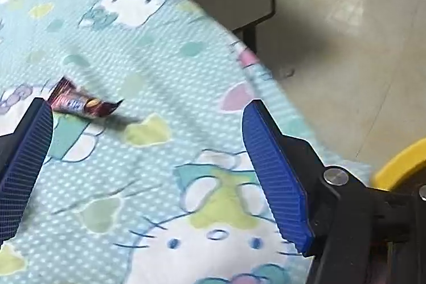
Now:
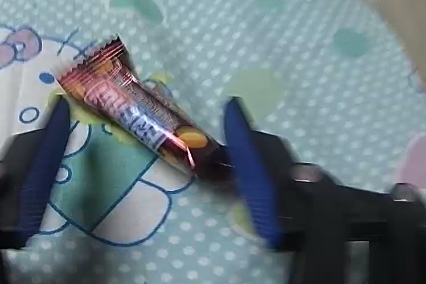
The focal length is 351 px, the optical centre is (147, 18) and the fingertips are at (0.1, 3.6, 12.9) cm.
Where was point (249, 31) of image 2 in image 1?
[132, 58]
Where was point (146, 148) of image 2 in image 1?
[84, 120]
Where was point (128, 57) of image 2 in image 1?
[72, 83]
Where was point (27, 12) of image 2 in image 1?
[22, 77]
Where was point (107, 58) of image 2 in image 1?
[62, 86]
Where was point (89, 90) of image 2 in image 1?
[55, 99]
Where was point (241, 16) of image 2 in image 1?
[128, 52]
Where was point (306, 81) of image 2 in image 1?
[163, 74]
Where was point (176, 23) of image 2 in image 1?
[97, 65]
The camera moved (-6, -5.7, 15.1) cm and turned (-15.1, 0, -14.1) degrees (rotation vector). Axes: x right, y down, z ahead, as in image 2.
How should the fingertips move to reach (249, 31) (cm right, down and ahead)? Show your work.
Match in image 1: (132, 58)
Lens distortion: small
Without the rotation = (132, 58) rotated by (15.1, 0, 14.1) degrees = (134, -39)
Shift in x = 134 - 249 = -115 px
Pixels from centre = 134 - 147 = -13 px
Depth = (focal length × move right - pixels from centre × move ahead) / shift = (351 × (-6) - (-13) × 15.1) / (-115) = (-2106 - (-196.3)) / (-115) = -1909.7 / (-115) = 16.6 cm
Right of the camera ≈ 5.0 cm
Down from the camera ≈ 0.6 cm
Offset = (right, down, depth) - fingertips = (5.0, 0.6, 16.6) - (0.1, 3.6, 12.9) = (4.9, -3.0, 3.7) cm
Between the fingers? no
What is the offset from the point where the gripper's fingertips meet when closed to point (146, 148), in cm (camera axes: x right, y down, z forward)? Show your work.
Match in image 1: (84, 120)
Lens distortion: small
Without the rotation = (84, 120) rotated by (15.1, 0, 14.1) degrees = (75, 8)
Shift in y = 8 - 148 = -140 px
Pixels from centre = 8 - 18 = -10 px
Depth = (focal length × move down - pixels from centre × move ahead) / shift = (351 × (-5.7) - (-10) × 15.1) / (-140) = (-2000.7 - (-151)) / (-140) = -1849.7 / (-140) = 13.2 cm
Right of the camera ≈ -0.1 cm
Down from the camera ≈ 5.1 cm
Offset = (right, down, depth) - fingertips = (-0.1, 5.1, 13.2) - (0.1, 3.6, 12.9) = (-0.2, 1.5, 0.3) cm
Between the fingers? maybe
